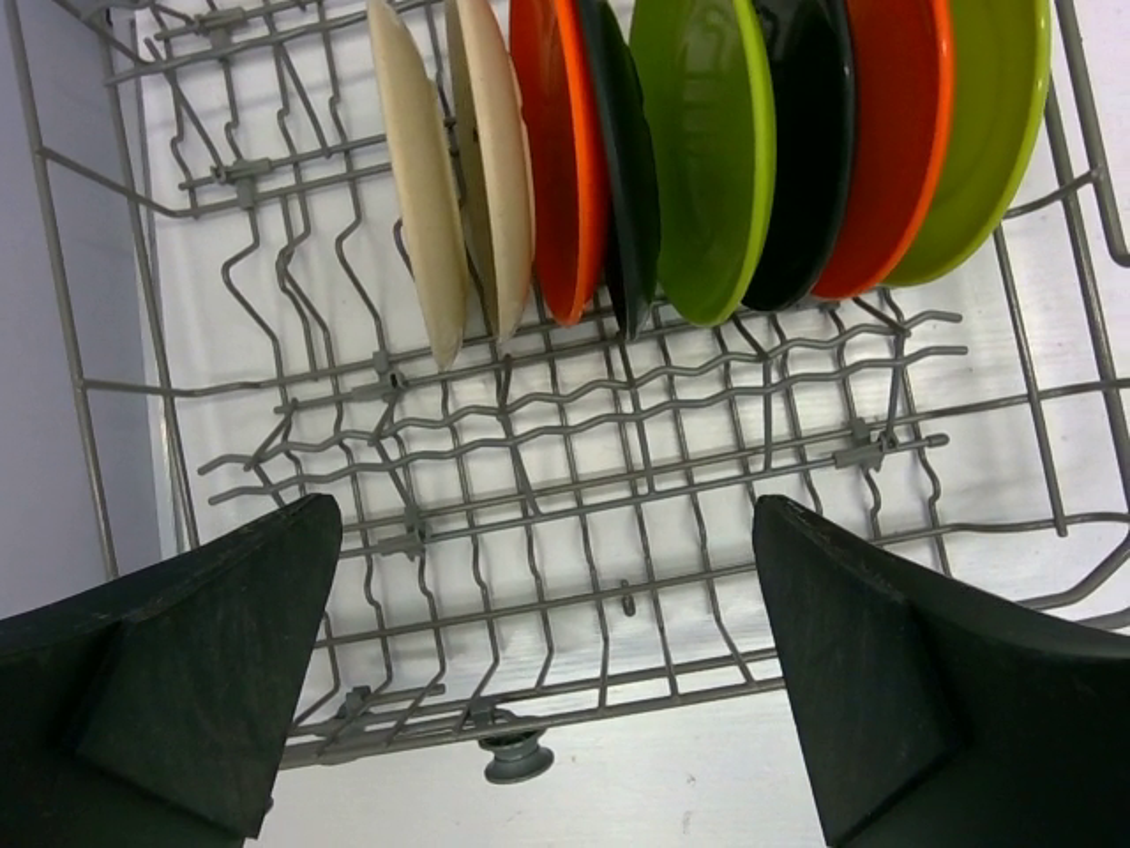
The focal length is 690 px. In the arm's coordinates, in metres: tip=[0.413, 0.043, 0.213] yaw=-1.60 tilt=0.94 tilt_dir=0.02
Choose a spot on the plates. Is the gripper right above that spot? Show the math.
Plates: at (698, 159)
Spot straight below the gripper: (591, 486)
Gap right in the image ≈ 0.047 m
Gap up in the image ≈ 0.126 m
Image right, in the arm's axes = (cos(yaw), sin(yaw)) = (cos(-1.60), sin(-1.60)) = (-0.029, -1.000)
Image up, in the arm's axes = (-sin(yaw), cos(yaw)) = (1.000, -0.029)
Move = gap right × image right + gap up × image up = 0.047 × (-0.029, -1.000) + 0.126 × (1.000, -0.029) = (0.125, -0.051) m
Target = tip + move = (0.413, 0.043) + (0.125, -0.051) = (0.538, -0.008) m
Distance to move = √(0.125² + (-0.051)²) = 0.135 m
Lined up (within 0.02 m)? 0.135 ≥ 0.02, so no
